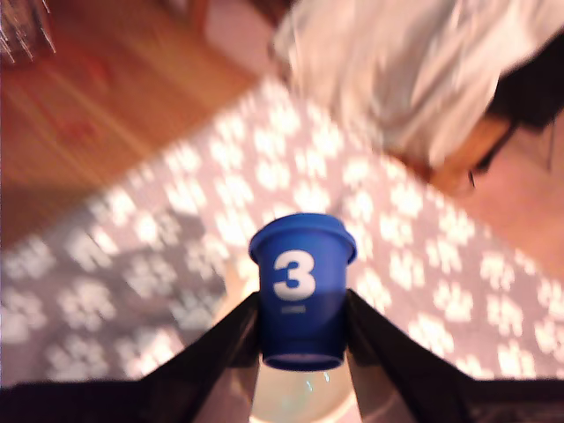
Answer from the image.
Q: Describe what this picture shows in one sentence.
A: A dark gripper holds a small blue cup-shaped object marked with a white 3 above a pale round object, with a grey and white flower-patterned cloth and a wooden surface blurred in the background.
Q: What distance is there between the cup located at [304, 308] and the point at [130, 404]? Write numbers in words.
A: six centimetres
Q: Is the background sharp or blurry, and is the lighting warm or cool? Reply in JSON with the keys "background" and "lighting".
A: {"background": "blurry", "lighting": "warm"}
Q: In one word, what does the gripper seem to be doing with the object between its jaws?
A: Holding
